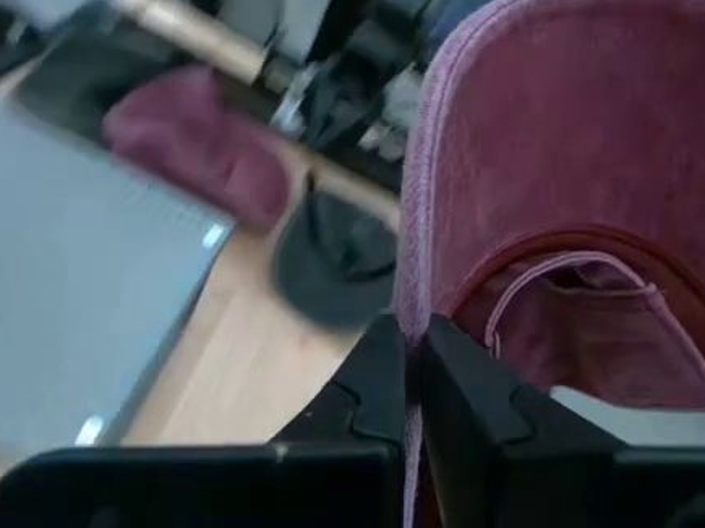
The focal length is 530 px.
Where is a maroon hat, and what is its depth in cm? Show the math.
Location: (175, 132)
Opposite edges: (130, 94), (287, 179)
Size in pixels = √((287 - 130)² + (179 - 94)²) = 179 px
Real size ≈ 21.3 cm
Distance = focal length · real size / size in pixels = 530 · 21.3 / 179 = 63.1 cm
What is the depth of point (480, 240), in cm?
16.5
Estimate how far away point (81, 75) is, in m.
0.631
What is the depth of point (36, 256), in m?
0.338
